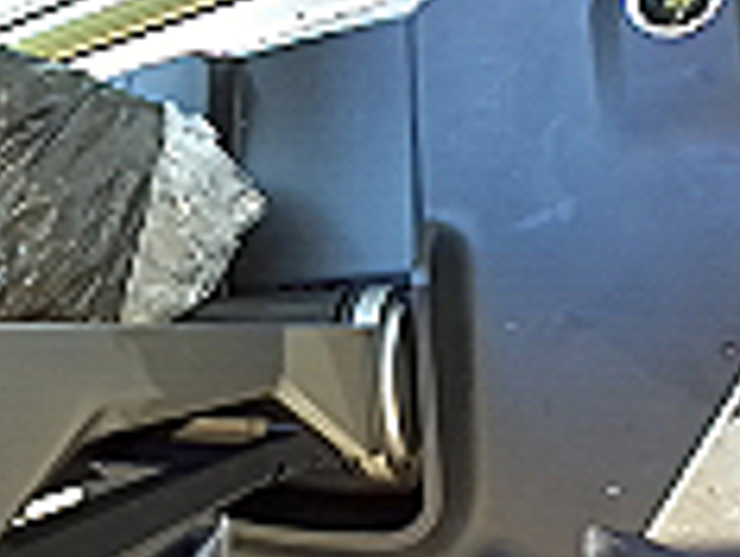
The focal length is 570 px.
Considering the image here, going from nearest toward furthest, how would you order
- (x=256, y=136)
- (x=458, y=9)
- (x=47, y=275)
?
1. (x=47, y=275)
2. (x=458, y=9)
3. (x=256, y=136)

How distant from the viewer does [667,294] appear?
14.35 inches

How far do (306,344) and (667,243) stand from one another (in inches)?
9.50

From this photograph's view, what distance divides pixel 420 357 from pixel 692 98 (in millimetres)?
238

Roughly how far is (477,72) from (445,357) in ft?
0.690

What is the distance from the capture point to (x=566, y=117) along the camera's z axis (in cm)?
39.9

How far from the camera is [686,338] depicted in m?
0.357

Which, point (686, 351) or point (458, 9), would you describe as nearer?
point (686, 351)

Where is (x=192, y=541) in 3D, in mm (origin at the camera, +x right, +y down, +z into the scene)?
(-34, 51, 109)

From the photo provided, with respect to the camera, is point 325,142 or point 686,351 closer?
point 686,351

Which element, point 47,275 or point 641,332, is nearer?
point 47,275

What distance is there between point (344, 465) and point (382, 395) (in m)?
0.046

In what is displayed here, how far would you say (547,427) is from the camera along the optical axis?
1.215 feet

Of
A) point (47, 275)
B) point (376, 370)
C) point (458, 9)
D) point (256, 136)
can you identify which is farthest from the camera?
point (256, 136)

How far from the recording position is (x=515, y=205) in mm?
400

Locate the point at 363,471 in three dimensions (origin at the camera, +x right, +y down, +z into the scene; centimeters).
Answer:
(-0.5, 12.3, 36.4)

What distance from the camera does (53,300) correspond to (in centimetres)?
27.3

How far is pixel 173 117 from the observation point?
0.375m

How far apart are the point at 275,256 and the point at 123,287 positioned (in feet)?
0.625

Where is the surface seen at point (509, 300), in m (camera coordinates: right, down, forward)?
(0.092, 0.015, 0.388)

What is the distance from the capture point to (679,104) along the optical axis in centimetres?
37.7

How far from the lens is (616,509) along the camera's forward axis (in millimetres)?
357

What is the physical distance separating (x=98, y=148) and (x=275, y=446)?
188mm
